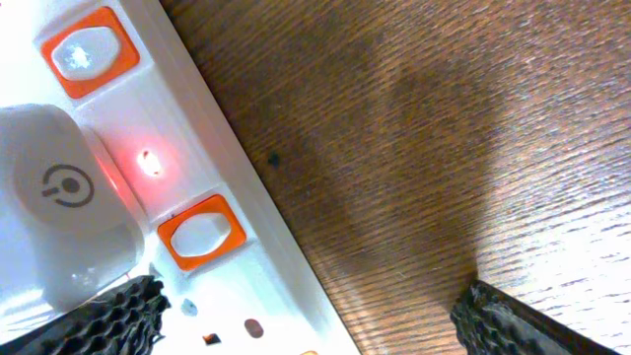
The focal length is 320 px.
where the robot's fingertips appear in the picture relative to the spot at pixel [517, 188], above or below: Below
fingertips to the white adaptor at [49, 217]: Left 5.0 cm, up 3.9 cm, back 2.1 cm
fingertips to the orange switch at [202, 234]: Left 2.9 cm, up 2.2 cm, back 0.1 cm
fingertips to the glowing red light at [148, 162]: Left 4.2 cm, up 4.0 cm, forward 0.4 cm
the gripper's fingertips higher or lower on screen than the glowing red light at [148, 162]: Lower
